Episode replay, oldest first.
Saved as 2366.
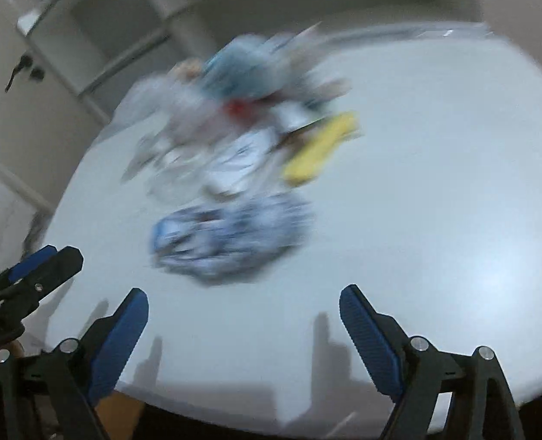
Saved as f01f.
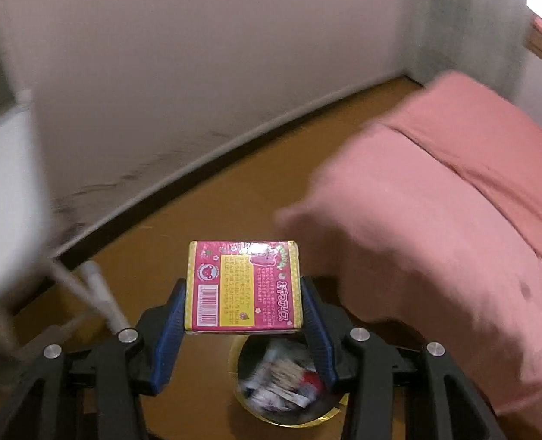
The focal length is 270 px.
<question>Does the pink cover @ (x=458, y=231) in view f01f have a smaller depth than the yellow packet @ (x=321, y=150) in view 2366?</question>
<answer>no</answer>
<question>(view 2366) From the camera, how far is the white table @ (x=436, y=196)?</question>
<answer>16.0 cm</answer>
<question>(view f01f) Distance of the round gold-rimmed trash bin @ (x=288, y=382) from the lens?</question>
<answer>54.8 cm</answer>
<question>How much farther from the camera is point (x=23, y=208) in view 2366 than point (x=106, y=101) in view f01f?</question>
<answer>35.9 cm</answer>
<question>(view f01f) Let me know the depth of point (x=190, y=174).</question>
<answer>105.6 cm</answer>
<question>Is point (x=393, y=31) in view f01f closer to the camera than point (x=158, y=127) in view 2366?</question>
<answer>no</answer>
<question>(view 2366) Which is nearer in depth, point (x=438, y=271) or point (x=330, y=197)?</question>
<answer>point (x=438, y=271)</answer>
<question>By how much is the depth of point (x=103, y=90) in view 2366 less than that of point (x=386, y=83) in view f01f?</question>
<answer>170.8 cm</answer>
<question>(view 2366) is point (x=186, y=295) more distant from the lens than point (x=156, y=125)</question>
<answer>no</answer>
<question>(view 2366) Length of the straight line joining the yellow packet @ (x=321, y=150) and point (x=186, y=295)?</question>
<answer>16.0 cm</answer>
